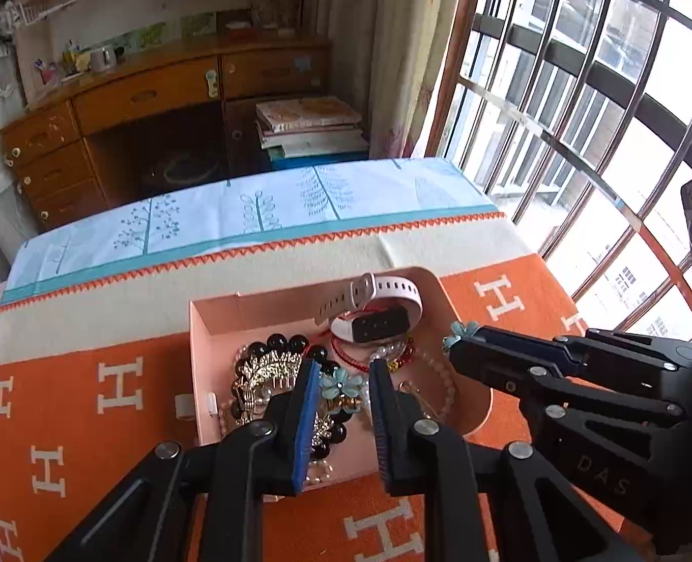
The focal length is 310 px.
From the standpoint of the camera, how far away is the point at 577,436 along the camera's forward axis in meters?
0.063

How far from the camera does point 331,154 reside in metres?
0.779

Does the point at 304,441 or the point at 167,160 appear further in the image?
the point at 167,160

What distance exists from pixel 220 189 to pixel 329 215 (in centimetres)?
14.1

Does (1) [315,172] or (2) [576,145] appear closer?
(1) [315,172]

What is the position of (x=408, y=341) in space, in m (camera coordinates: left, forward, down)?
(-0.047, 0.228, 0.045)

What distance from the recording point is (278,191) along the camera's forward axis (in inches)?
13.80

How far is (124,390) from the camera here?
0.618ft

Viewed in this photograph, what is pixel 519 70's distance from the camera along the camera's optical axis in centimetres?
52.6

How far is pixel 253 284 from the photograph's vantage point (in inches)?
10.40

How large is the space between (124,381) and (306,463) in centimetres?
20.5

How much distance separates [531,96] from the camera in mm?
516

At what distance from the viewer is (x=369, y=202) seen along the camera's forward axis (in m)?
0.352

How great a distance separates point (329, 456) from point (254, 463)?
138 mm

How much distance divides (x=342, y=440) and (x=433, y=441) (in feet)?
0.429

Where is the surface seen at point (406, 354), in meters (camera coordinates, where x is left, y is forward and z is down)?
(-0.044, 0.219, 0.053)

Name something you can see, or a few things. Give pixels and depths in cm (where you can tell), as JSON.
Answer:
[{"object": "pale blue sheet", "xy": [251, 212], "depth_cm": 32.4}, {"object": "white watch", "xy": [388, 288], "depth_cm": 19.6}, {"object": "pink tray", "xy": [271, 302], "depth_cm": 21.6}, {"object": "small blue flower earring", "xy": [340, 383], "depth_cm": 20.0}, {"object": "barred window", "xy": [607, 115]}, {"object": "orange blanket", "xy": [114, 451], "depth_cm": 15.7}]

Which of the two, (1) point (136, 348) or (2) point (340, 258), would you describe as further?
(2) point (340, 258)
